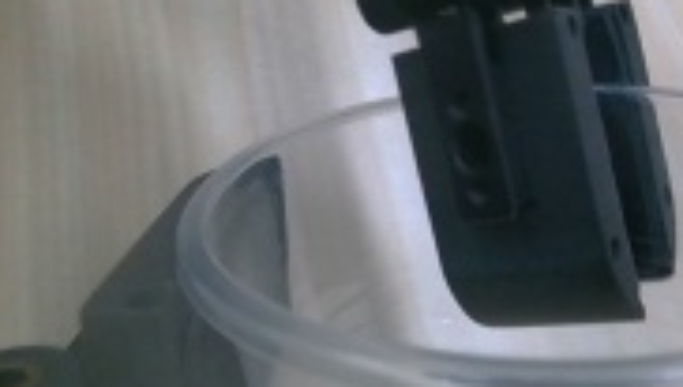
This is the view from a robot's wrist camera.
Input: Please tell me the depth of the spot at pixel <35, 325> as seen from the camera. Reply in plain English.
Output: It's roughly 17.7 cm from the lens.
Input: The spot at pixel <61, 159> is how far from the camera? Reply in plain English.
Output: About 19.6 cm from the camera.
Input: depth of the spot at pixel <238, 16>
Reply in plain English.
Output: Close to 22.1 cm.
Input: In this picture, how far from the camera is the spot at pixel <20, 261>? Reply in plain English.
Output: Approximately 18.4 cm.
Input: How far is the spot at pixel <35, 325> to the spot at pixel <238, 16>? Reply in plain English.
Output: I'd say 9.3 cm.
